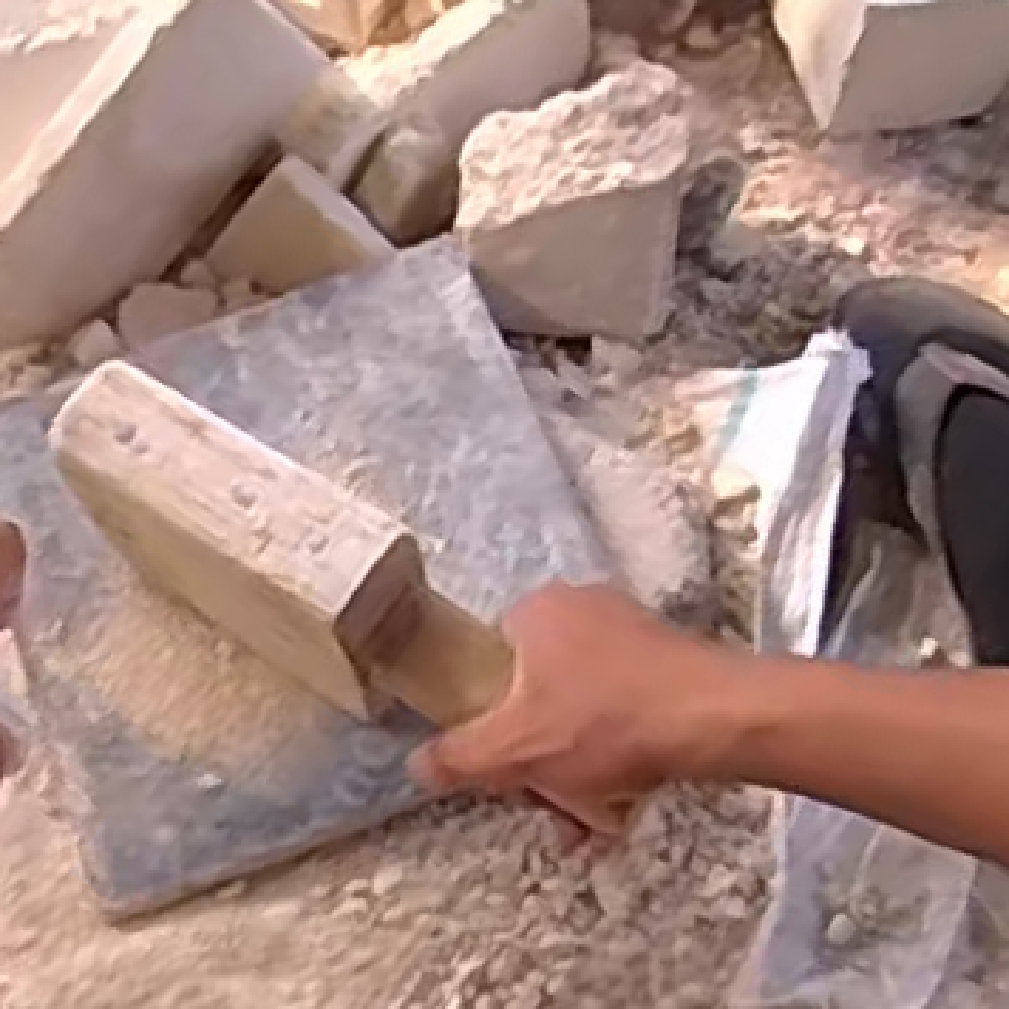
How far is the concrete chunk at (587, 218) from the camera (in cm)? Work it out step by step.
Edges: (635, 61), (635, 340)
Real size ~ 13.5 cm
Size in the image = 340 - 61 = 279 px
Focal length ~ 1680 px
Depth = focal length * real size / size in the image = 1680 * 13.5 / 279 = 81.3 cm
